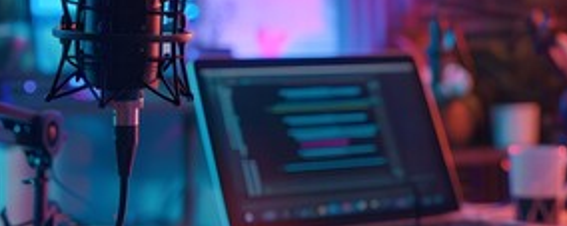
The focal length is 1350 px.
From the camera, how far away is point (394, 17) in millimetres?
4506

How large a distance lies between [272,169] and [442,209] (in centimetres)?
29

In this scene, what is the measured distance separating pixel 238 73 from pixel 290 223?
0.77 ft

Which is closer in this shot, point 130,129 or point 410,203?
point 130,129

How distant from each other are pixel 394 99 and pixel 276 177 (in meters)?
0.27

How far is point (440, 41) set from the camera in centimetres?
275

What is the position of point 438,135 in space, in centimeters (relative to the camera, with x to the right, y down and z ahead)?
(24, 3, 207)

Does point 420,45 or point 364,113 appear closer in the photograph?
point 364,113

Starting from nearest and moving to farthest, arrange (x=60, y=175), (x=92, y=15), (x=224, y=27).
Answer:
(x=92, y=15), (x=60, y=175), (x=224, y=27)

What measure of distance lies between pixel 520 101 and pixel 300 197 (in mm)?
2717

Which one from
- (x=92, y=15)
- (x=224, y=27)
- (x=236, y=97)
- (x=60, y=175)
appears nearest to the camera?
(x=92, y=15)

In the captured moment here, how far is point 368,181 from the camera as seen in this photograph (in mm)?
1983

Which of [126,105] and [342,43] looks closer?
[126,105]

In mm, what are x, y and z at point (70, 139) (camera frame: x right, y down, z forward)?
(-378, 46, 2439)

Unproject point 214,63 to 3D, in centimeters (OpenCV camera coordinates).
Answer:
(-10, -7, 194)

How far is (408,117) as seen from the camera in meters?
2.07

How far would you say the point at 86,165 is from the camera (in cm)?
240

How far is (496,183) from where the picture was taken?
14.6 feet

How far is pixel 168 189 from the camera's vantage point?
7.57ft

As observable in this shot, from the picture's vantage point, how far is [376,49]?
4450mm

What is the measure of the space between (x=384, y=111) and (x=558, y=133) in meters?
0.54

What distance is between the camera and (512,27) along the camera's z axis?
15.6ft

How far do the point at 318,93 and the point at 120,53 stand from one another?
75 cm
